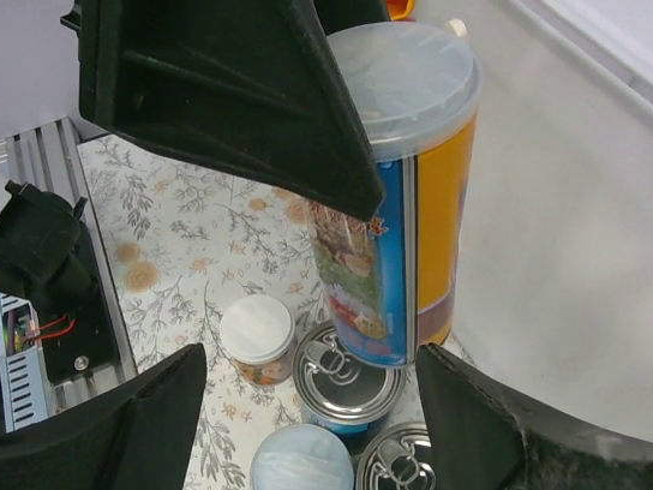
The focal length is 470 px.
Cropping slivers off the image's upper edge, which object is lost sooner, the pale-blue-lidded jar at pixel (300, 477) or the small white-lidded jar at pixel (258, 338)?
The small white-lidded jar
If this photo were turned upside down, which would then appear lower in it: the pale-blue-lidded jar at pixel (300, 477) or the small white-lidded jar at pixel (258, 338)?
The small white-lidded jar
